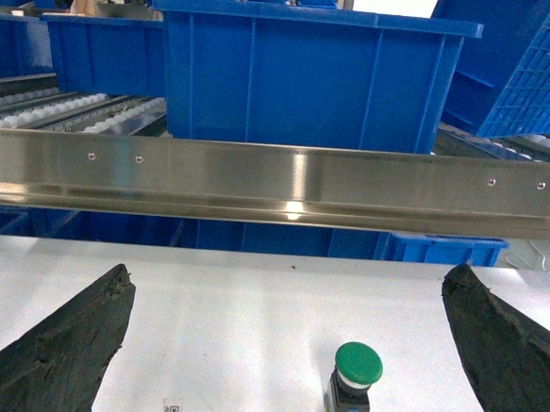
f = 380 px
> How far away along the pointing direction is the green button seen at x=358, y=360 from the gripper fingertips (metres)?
0.125 m from the fingertips.
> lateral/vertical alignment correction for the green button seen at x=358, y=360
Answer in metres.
Translate 0.075 m right and 0.202 m down.
